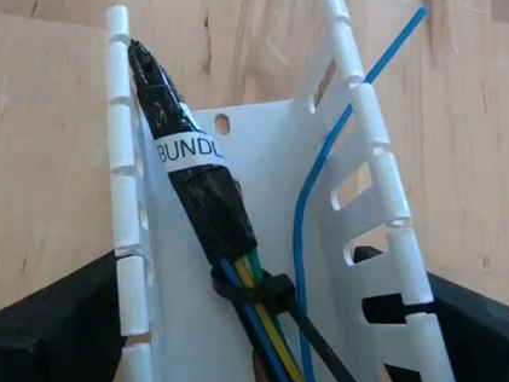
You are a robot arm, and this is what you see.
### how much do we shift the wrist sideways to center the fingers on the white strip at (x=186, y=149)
Left 1.6 centimetres.

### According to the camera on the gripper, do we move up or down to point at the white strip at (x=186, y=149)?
Up.

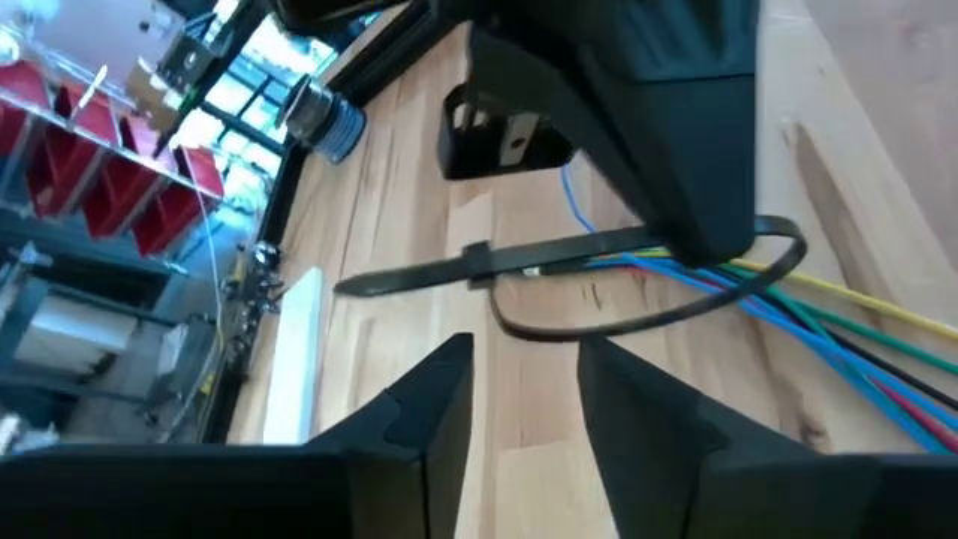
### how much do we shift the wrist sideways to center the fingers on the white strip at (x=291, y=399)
Left 15.6 centimetres.

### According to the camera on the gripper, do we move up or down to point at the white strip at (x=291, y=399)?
Down.

